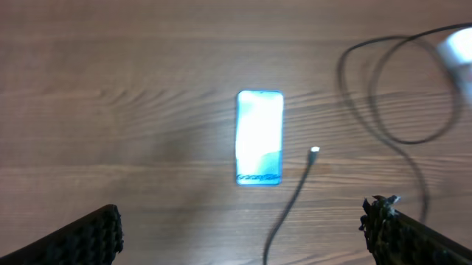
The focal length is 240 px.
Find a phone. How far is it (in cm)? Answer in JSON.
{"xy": [259, 121], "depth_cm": 40.2}
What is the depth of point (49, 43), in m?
0.379
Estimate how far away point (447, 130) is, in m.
0.449
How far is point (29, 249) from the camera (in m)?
0.059
